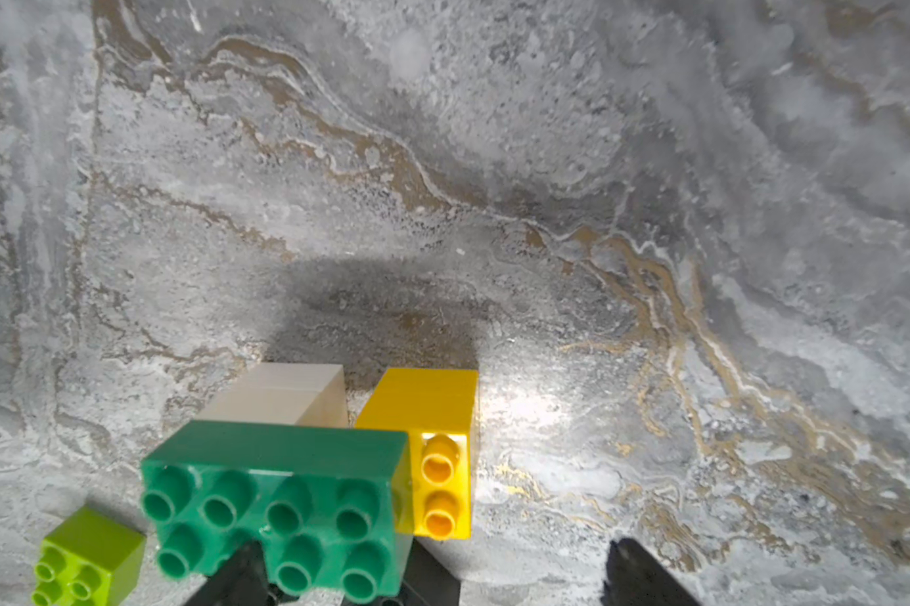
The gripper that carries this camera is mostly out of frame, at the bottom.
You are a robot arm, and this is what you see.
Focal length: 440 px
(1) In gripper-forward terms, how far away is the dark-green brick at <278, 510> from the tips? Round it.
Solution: For the fingertips to be even with the dark-green brick at <278, 510>, the arm must advance 1 centimeter.
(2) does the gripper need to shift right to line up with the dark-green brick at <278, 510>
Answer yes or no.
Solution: No
